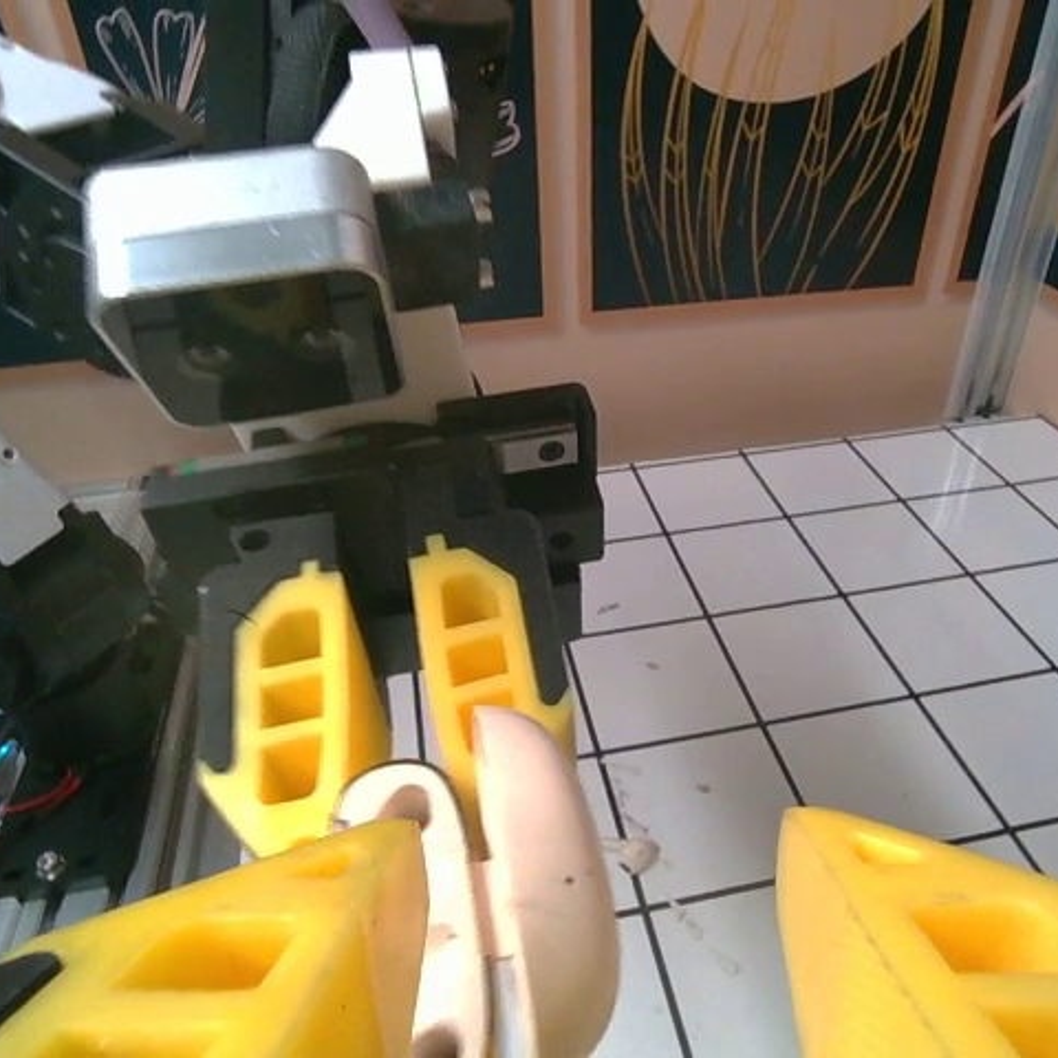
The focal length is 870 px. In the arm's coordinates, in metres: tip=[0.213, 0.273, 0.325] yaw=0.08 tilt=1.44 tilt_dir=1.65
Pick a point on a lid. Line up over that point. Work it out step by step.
Lid: at (547, 882)
Going straight down, the gripper lands at: (593, 980)
Gap right in the picture ≈ -0.005 m
Gap up in the picture ≈ 0.010 m
Picture right, in the arm's axes = (cos(yaw), sin(yaw)) = (cos(0.08), sin(0.08)) = (0.997, 0.080)
Picture up, in the arm's axes = (-sin(yaw), cos(yaw)) = (-0.080, 0.997)
Move = gap right × picture right + gap up × picture up = -0.005 × (0.997, 0.080) + 0.010 × (-0.080, 0.997) = (-0.006, 0.010) m
New position = tip + move = (0.213, 0.273) + (-0.006, 0.010) = (0.207, 0.283) m
Length of the move = √((-0.006)² + 0.010²) = 0.012 m
Lined up already (within 0.02 m)? 0.012 < 0.02, so yes
